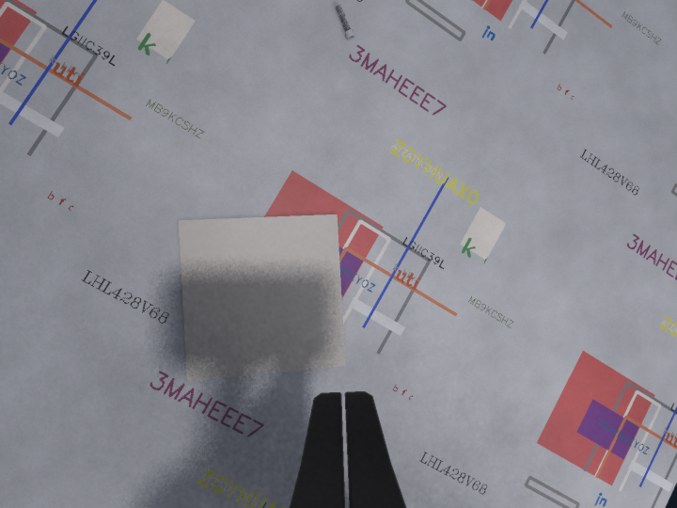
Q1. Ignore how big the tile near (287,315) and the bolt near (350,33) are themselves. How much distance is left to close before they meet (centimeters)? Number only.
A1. 12

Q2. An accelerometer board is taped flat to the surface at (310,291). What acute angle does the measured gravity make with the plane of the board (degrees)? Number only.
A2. 90

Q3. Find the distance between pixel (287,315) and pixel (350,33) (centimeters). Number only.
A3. 20

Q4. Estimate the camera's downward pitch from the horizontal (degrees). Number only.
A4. 80

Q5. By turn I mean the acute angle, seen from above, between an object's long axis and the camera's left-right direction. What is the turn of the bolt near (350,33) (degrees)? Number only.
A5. 66

